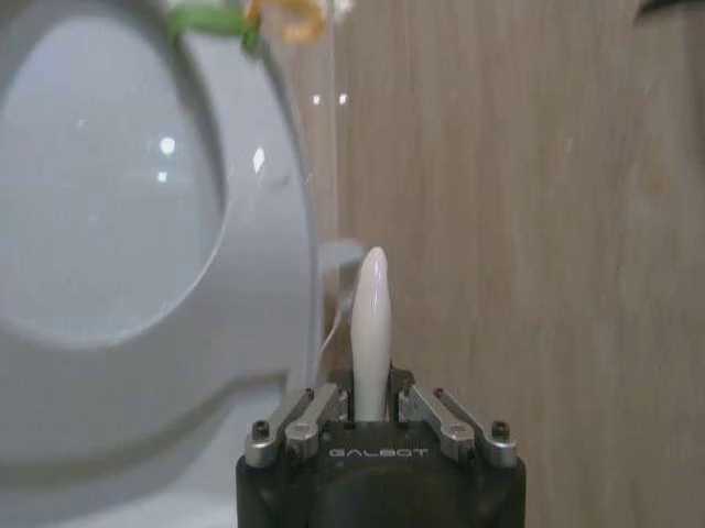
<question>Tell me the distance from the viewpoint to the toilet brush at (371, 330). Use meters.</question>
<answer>0.180 meters</answer>
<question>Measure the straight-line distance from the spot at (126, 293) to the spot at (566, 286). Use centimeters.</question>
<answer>51.1 centimeters</answer>
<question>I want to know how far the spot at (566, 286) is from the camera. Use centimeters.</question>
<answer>46.4 centimeters</answer>
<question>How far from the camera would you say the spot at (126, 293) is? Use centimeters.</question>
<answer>33.7 centimeters</answer>
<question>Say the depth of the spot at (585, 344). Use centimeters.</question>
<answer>44.3 centimeters</answer>
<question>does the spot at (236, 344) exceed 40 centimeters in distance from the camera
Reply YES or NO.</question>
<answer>NO</answer>
